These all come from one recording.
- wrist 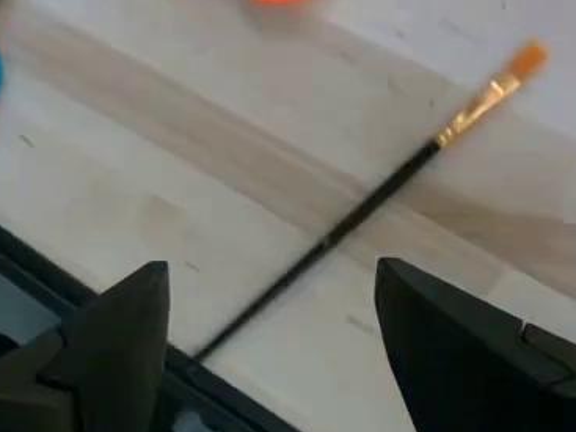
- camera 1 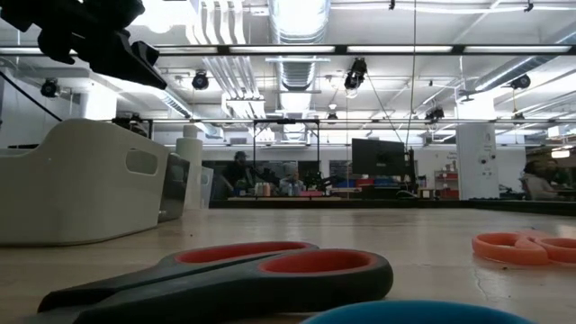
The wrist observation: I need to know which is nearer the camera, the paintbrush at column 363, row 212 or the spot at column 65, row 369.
The spot at column 65, row 369.
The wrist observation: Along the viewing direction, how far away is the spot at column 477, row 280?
19.0 centimetres.
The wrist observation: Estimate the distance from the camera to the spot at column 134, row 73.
20.1 centimetres.
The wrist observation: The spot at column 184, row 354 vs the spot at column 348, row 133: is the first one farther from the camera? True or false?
True.
